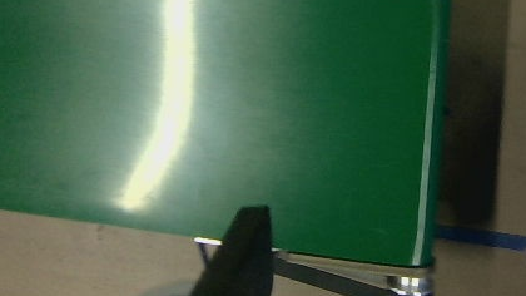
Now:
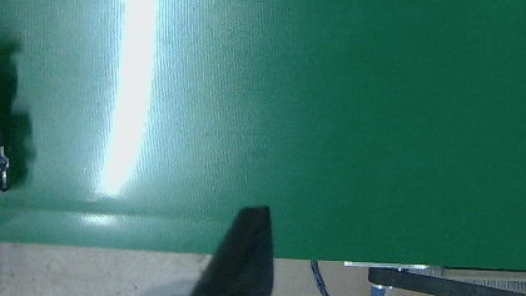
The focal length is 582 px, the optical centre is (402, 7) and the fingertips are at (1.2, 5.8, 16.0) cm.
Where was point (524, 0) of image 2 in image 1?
out of view
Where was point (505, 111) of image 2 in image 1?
[355, 104]
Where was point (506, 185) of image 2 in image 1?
[356, 177]
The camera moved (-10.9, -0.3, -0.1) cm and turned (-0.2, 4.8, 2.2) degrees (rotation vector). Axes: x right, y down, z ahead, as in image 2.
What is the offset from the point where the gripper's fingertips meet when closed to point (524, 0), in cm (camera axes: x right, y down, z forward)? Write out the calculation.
In image 1: out of view, so can't triangulate
Depth ≈ 31.5 cm
Right of the camera = (x - centre x) * depth / focal length = (524 - 402) * 31.5 / 582 = 6.6 cm
Down from the camera = (y - centre y) * depth / focal length = (0 - 7) * 31.5 / 582 = -0.4 cm
From the fingertips = (right, down, depth) - fingertips = (6.6, -0.4, 31.5) - (1.2, 5.8, 16.0) = (5.4, -6.2, 15.5) cm
If I closed now, would that point be between the fingertips? no
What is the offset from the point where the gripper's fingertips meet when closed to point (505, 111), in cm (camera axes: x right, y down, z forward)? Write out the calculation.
In image 1: (355, 104)
Lens distortion: small
Without the rotation = (355, 104) rotated by (0.2, -4.8, -2.2) degrees = (309, 106)
Parallax in x = 309 - 505 = -196 px
Pixels from centre = 309 - 402 = -93 px
Depth = (focal length * move right - pixels from centre * move ahead) / parallax = (582 * (-10.9) - (-93) * (-0.1)) / (-196) = (-6343.8 - 9.3) / (-196) = -6353.1 / (-196) = 32.4 cm
Right of the camera = (x - centre x) * depth / focal length = (505 - 402) * 32.4 / 582 = 5.7 cm
Down from the camera = (y - centre y) * depth / focal length = (111 - 7) * 32.4 / 582 = 5.8 cm
From the fingertips = (right, down, depth) - fingertips = (5.7, 5.8, 32.4) - (1.2, 5.8, 16.0) = (4.5, 0.0, 16.4) cm
If I closed now, would that point be between the fingertips? no
